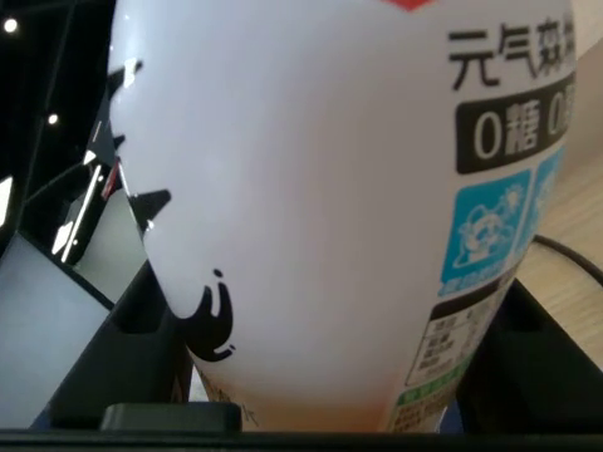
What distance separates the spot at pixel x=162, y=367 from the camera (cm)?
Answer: Maybe 7.4cm.
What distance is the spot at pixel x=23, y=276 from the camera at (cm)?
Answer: It's roughly 54.0cm from the lens.
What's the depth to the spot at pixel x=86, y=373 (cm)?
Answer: About 7.1cm from the camera.
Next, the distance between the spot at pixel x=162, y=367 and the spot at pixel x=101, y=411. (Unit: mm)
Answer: About 13mm.
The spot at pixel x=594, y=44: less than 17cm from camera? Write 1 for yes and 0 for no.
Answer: 0
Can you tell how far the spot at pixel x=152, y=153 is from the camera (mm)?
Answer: Estimated at 59mm.
